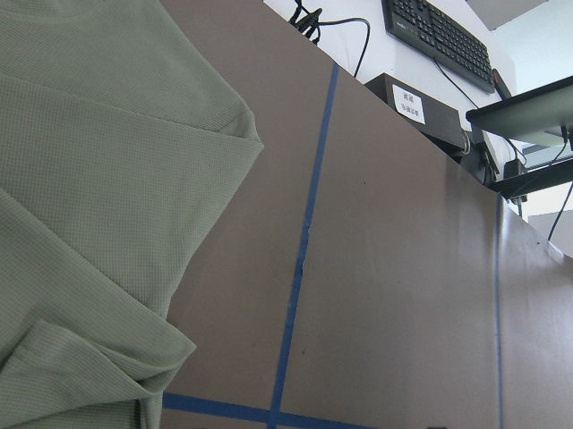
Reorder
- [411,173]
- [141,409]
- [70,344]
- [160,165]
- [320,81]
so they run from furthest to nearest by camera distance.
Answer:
[411,173]
[320,81]
[160,165]
[141,409]
[70,344]

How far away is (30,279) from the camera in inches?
9.88

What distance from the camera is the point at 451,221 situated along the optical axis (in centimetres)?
61.3

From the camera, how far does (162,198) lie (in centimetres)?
31.8

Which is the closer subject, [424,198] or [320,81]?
[320,81]

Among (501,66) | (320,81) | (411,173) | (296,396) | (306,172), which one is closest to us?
(296,396)

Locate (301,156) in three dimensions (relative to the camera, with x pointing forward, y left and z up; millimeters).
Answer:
(437, -15, 63)

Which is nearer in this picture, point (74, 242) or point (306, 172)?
point (74, 242)

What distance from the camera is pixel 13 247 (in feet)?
0.820

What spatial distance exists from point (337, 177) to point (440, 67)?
62.4 centimetres

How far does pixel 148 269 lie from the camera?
0.973ft

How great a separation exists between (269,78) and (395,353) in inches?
12.94

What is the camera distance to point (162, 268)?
30.2cm

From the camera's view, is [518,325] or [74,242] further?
[518,325]

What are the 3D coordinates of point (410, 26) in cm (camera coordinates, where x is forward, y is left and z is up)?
(85.9, -25.5, 39.4)

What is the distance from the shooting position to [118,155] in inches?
12.09

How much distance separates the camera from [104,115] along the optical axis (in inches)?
12.11

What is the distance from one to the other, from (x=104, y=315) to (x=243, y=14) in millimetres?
325

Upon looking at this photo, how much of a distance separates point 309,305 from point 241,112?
7.57 inches

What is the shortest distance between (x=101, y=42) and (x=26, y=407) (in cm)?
25.8

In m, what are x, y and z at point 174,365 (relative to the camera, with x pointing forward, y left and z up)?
(0.275, 0.074, -0.098)

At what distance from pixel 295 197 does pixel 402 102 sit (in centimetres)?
35.0

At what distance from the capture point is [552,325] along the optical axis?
0.775 meters
